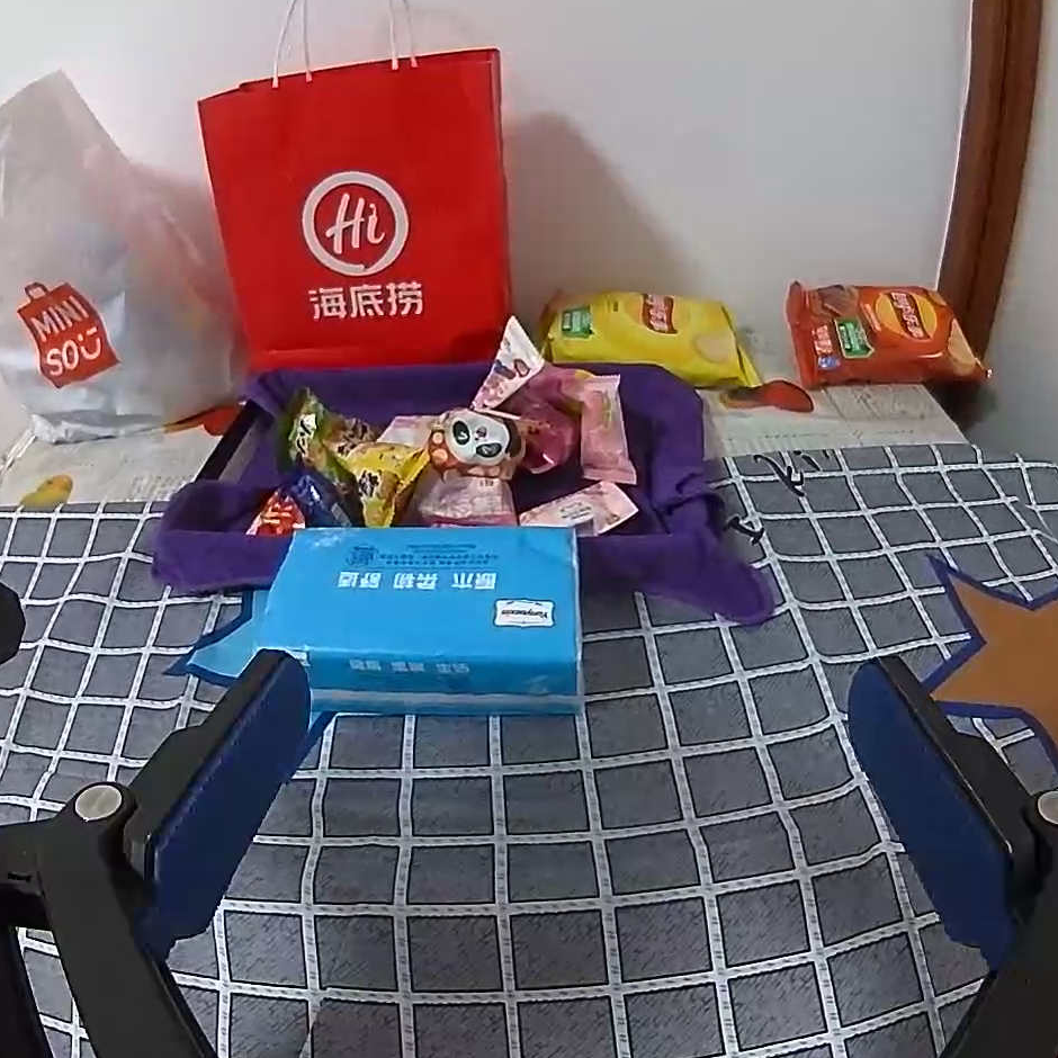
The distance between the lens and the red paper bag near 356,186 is 0.464m.
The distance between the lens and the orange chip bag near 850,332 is 0.591m.
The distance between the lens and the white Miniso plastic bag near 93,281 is 0.434m.
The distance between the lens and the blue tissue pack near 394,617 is 0.307m.
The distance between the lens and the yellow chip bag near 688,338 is 0.579m.
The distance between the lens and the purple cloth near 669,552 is 0.376m.
